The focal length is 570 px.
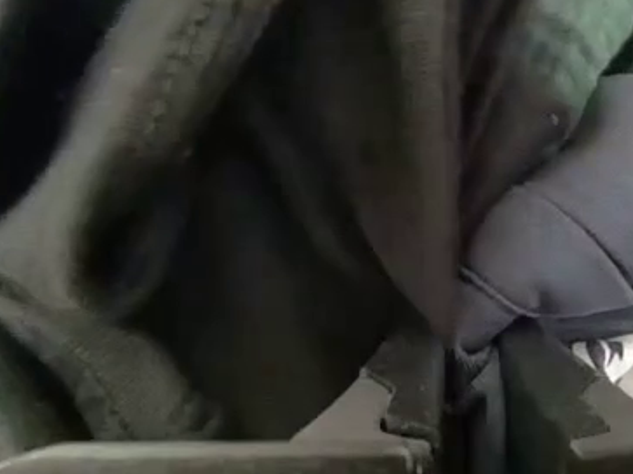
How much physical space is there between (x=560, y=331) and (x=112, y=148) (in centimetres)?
8.3

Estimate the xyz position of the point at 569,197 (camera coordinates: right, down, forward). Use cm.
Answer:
(4.3, -0.7, 9.0)

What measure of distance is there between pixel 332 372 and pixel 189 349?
29mm

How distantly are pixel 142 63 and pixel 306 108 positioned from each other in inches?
1.13

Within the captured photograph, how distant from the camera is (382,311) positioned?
10.9cm

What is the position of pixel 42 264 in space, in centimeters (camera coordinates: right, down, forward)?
(-4.7, 0.5, 10.6)

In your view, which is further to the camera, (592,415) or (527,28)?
(527,28)

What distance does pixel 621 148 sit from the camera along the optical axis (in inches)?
3.56

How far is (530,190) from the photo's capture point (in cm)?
9.4

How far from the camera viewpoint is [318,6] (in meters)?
0.100

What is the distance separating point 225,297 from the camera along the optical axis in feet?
0.377

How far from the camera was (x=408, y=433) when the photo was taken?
0.199ft

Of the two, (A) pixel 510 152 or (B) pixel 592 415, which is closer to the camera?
(B) pixel 592 415

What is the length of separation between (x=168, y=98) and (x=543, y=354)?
0.070m

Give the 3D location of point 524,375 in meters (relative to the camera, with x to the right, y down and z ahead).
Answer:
(0.029, 0.019, 0.075)

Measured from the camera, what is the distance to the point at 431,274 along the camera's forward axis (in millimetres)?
96

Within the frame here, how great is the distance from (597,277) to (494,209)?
21mm

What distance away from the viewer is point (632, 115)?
0.092 meters

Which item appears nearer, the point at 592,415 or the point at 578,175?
the point at 592,415

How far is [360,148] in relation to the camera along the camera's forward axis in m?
0.103

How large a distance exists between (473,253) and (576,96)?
3.3cm
